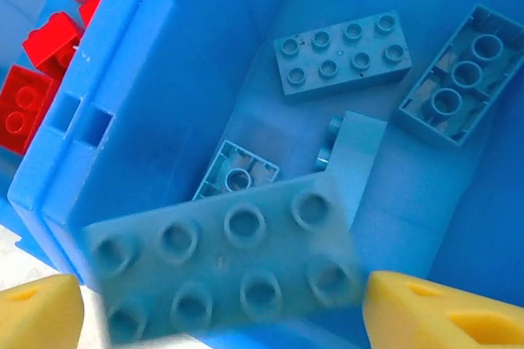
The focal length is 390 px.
Q: In which direction, rightward or leftward from the camera, would a sideways sweep of the blue brick at pixel (360, 54) bring it into contact with the teal-blue lego at pixel (482, 56)? Format: JSON
A: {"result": "rightward"}
Q: Between the teal-blue lego at pixel (482, 56) and the blue brick at pixel (360, 54), which has the smaller pixel column number, counting from the image's left edge: the teal-blue lego at pixel (482, 56) or the blue brick at pixel (360, 54)? Format: JSON
A: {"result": "the blue brick"}
